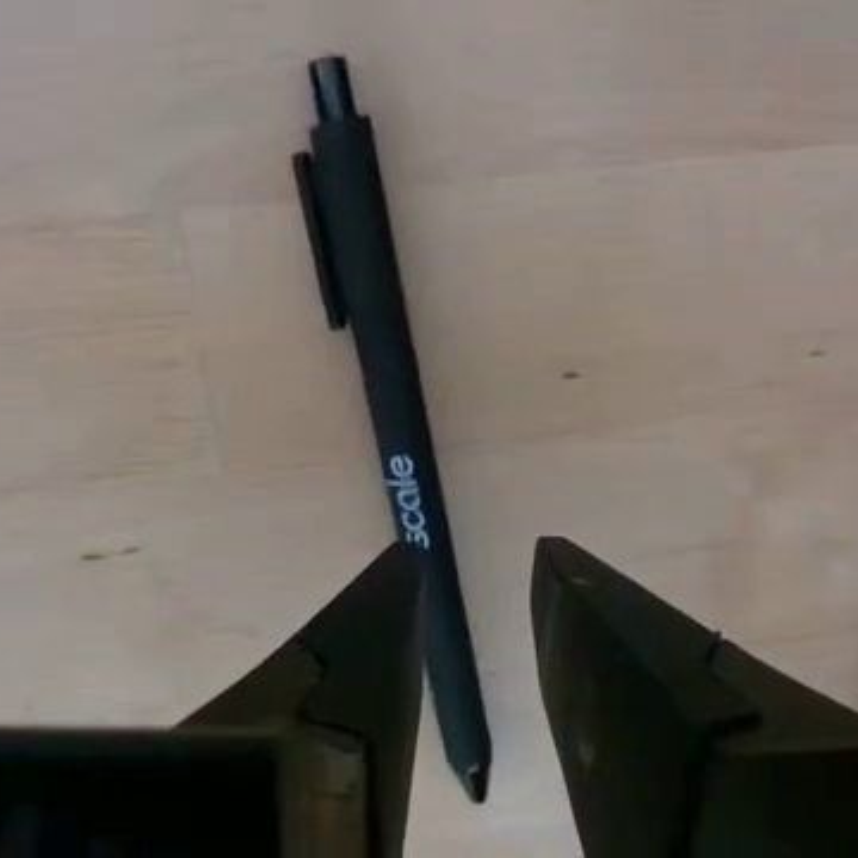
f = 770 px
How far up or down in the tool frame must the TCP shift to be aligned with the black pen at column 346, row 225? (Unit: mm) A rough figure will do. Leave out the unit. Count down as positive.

-45

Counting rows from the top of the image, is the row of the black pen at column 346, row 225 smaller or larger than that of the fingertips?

smaller

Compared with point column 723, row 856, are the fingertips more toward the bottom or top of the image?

top

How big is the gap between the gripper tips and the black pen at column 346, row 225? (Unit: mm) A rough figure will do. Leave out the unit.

59

